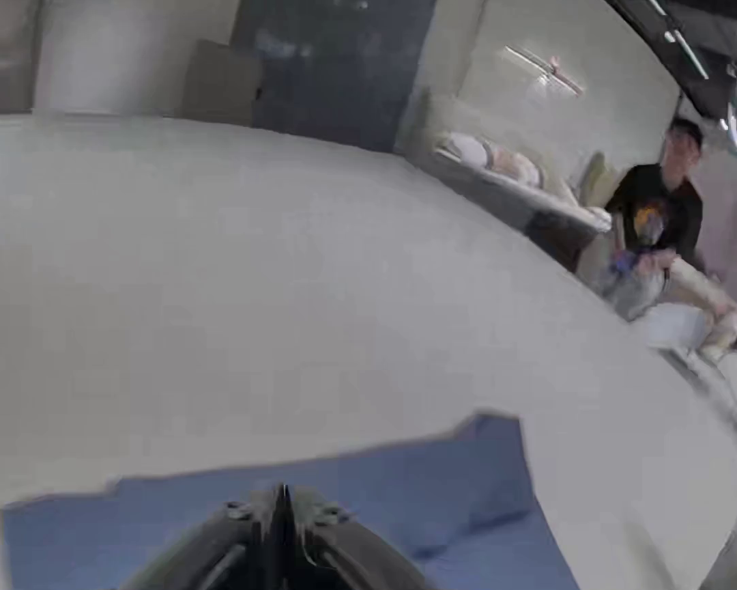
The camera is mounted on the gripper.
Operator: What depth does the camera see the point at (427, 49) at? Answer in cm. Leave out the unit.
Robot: 273.2
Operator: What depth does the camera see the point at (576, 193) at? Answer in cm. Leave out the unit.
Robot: 404.6
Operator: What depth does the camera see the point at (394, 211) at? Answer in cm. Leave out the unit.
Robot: 71.8
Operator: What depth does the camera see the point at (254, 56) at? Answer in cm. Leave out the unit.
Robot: 166.8
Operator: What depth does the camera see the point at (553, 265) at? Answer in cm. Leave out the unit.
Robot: 81.6
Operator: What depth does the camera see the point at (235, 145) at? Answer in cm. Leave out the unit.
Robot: 88.2
